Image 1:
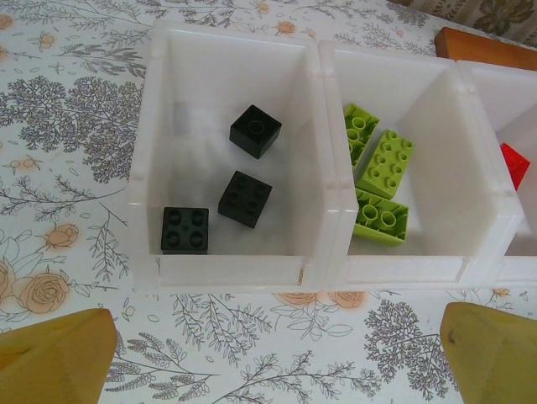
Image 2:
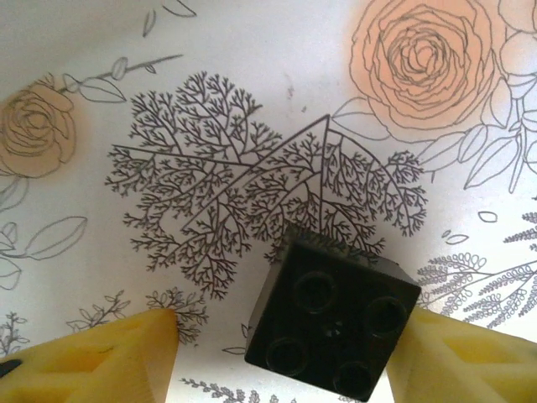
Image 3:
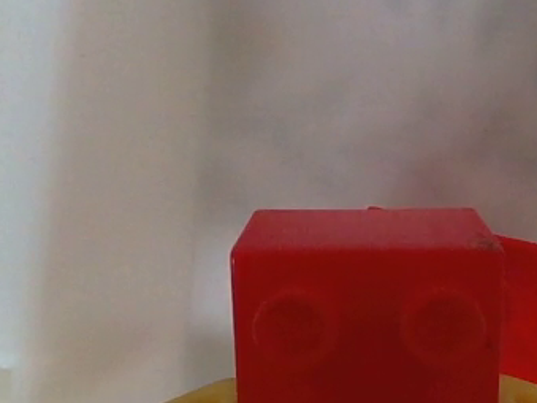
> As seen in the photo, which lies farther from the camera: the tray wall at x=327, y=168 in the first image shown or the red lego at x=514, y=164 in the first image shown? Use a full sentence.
Given the tray wall at x=327, y=168 in the first image shown and the red lego at x=514, y=164 in the first image shown, the farther one from the lens is the red lego.
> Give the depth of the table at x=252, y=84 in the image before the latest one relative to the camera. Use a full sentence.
The distance from the camera to the table at x=252, y=84 in the image before the latest one comes out to 8.4cm.
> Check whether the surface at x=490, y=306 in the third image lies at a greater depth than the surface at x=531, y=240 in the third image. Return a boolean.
False
